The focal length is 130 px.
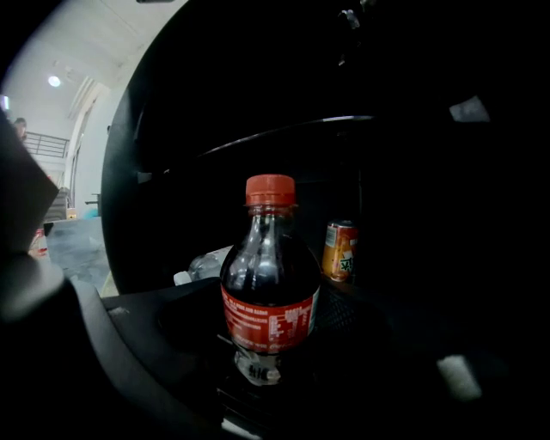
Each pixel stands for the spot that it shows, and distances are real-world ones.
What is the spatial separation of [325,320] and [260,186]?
0.09m

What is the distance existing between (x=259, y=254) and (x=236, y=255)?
1.5 centimetres

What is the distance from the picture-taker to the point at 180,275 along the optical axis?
17.0cm

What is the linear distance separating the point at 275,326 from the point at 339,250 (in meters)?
0.21

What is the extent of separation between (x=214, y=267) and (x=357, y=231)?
0.886ft

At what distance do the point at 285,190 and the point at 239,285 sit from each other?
0.06 m

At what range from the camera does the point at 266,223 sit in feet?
0.23

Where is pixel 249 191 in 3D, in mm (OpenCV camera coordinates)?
(-12, -14, 74)

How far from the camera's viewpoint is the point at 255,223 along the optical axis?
0.07m

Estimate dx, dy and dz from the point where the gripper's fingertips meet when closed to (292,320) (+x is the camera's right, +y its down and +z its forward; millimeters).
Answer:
(18, 2, -50)

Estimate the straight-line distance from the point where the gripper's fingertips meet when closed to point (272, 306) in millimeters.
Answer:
54

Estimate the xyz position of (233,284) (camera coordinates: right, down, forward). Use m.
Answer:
(-0.020, 0.037, 0.062)

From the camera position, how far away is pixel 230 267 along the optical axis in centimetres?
6.8

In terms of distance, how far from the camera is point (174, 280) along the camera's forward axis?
0.541ft

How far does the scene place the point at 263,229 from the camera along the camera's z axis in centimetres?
6.9

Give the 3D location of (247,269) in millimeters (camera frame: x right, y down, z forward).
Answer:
(-12, 28, 63)

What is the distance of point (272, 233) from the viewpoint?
0.222 ft

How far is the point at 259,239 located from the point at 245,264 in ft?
0.05

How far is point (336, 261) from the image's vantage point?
0.723 ft

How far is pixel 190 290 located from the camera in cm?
5.7
